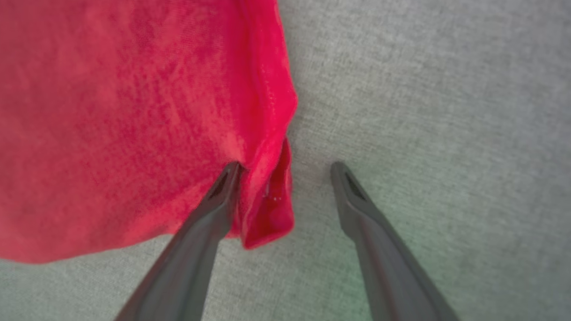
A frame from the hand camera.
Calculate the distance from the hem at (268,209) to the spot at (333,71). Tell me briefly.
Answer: It comes to 6.2 centimetres.
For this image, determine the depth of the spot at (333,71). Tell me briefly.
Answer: I'd say 9.2 centimetres.
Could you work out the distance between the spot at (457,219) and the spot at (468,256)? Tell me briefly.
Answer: The distance is about 1.6 centimetres.
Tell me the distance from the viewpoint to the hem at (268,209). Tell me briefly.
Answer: 9.5 centimetres, roughly.
